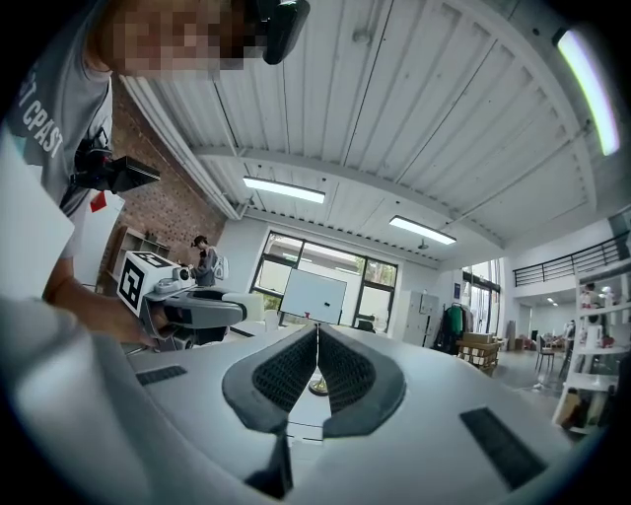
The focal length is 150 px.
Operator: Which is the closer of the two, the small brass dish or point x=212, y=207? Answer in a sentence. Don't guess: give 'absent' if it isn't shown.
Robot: In this photo, of the small brass dish and point x=212, y=207, the one closer to the camera is the small brass dish.
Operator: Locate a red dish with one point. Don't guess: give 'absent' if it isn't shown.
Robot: absent
